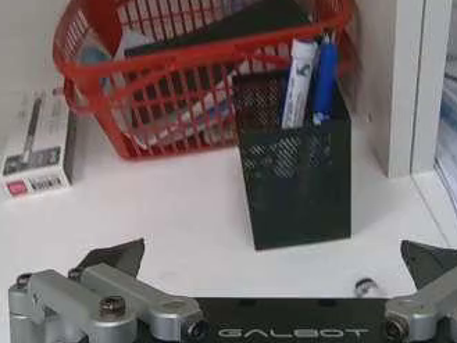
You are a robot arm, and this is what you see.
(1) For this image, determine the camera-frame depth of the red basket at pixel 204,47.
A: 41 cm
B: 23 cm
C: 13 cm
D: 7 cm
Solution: A
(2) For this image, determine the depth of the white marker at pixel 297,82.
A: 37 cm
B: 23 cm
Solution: A
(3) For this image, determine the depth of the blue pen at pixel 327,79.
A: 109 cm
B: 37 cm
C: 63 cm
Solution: B
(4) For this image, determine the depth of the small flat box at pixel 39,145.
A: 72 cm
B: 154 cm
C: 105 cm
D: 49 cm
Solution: D
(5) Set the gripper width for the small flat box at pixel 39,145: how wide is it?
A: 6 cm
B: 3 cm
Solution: A
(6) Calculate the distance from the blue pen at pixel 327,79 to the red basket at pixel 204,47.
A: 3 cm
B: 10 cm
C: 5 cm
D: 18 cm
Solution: B
